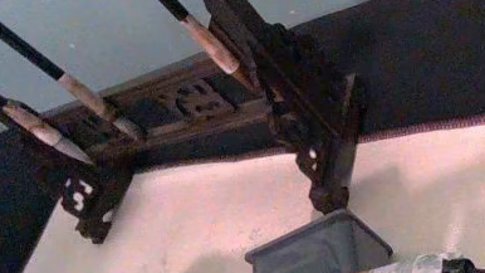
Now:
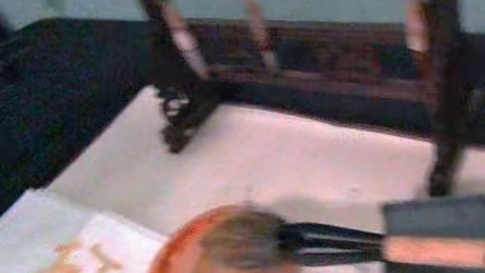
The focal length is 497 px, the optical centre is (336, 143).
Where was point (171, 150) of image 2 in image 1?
[95, 241]
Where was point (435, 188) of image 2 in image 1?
[321, 205]
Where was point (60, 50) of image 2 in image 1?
[0, 167]
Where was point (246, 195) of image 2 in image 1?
[163, 268]
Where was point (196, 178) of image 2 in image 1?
[118, 264]
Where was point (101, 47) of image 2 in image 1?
hidden
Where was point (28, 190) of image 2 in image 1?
out of view
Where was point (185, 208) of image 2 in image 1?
out of view
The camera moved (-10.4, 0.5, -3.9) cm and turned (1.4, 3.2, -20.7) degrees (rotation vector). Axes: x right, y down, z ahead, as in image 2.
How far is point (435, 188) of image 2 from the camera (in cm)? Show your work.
Same point in image 1: (321, 205)
Lens distortion: small
Without the rotation = (321, 205) rotated by (-1.4, -3.2, 20.7) degrees = (270, 203)
Shift in x = 270 - 435 = -165 px
Pixels from centre = 270 - 336 = -66 px
Depth = (focal length * move right - pixels from centre * move ahead) / shift = (497 * (-10.4) - (-66) * (-3.9)) / (-165) = (-5168.8 - 257.4) / (-165) = -5426.2 / (-165) = 32.9 cm
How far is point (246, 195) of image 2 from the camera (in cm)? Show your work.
Same point in image 1: (163, 268)
Lens distortion: small
Without the rotation = (163, 268) rotated by (-1.4, -3.2, 20.7) degrees = (94, 207)
Shift in x = 94 - 246 = -152 px
Pixels from centre = 94 - 336 = -242 px
Depth = (focal length * move right - pixels from centre * move ahead) / shift = (497 * (-10.4) - (-242) * (-3.9)) / (-152) = (-5168.8 - 943.8) / (-152) = -6112.6 / (-152) = 40.2 cm
